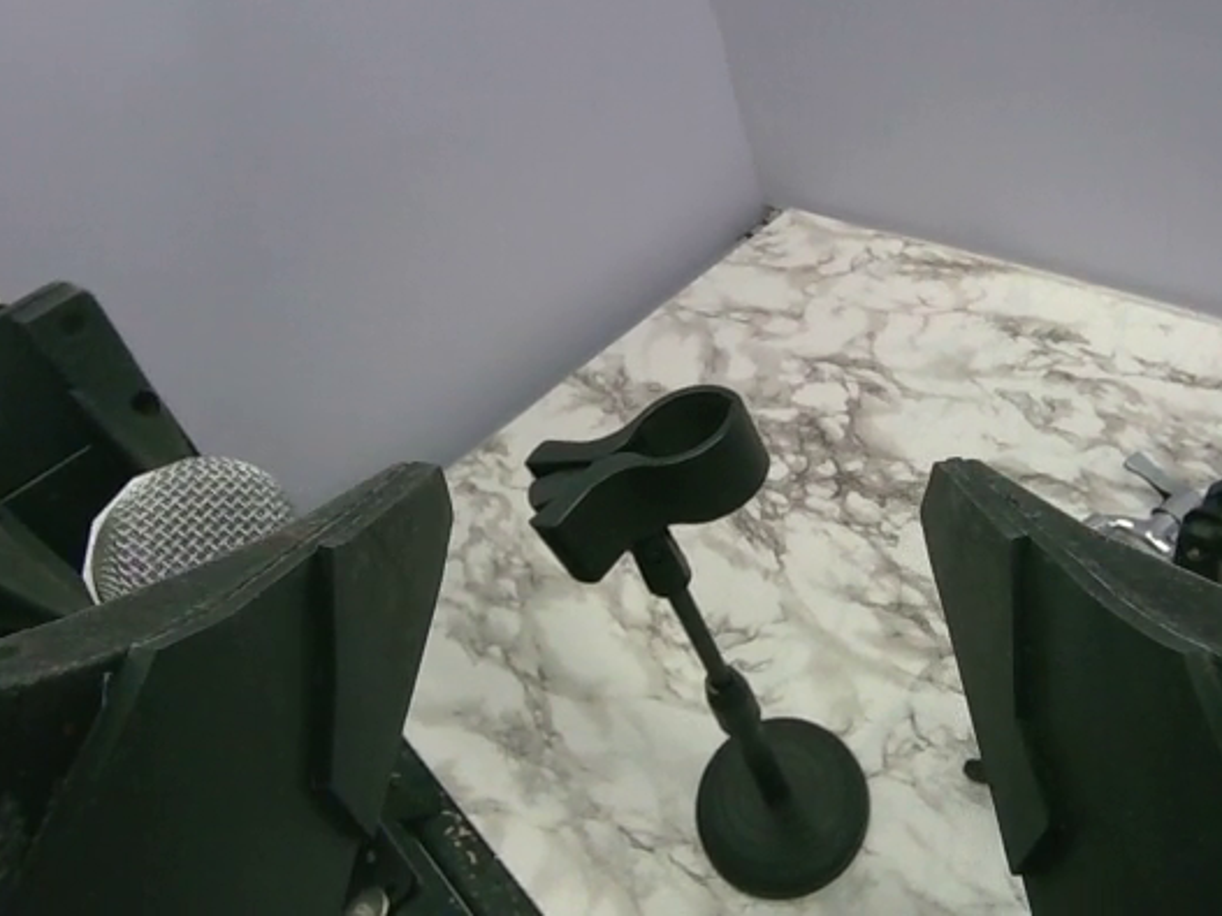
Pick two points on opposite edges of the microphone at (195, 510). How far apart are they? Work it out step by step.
Real size ≈ 4.5 cm
Endpoints: (88, 552), (274, 480)
Size in pixels = √((274 − 88)² + (552 − 480)²) = 199 px
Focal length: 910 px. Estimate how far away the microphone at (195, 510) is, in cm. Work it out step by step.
Distance = focal length × real size ÷ size in pixels = 910 × 4.5 ÷ 199 = 20.6 cm
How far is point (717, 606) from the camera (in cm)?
70.4
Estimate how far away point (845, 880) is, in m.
0.530
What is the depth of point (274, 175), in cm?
76.2
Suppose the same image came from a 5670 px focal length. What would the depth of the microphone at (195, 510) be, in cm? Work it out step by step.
Distance = focal length × real size ÷ size in pixels = 5670 × 4.5 ÷ 199 = 128.2 cm
